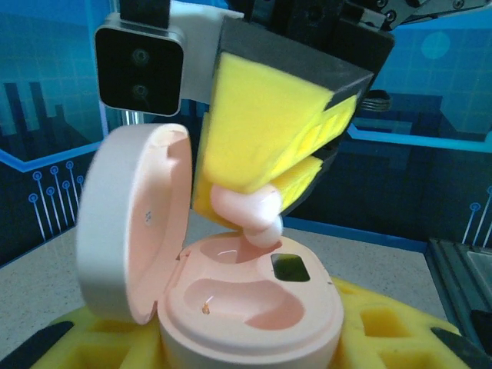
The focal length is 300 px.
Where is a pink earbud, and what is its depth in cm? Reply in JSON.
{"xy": [254, 215], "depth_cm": 8.1}
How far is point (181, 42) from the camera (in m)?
0.143
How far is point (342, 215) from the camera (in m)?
0.681
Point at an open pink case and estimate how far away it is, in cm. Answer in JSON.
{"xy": [254, 307], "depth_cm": 6.3}
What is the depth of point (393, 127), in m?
0.586
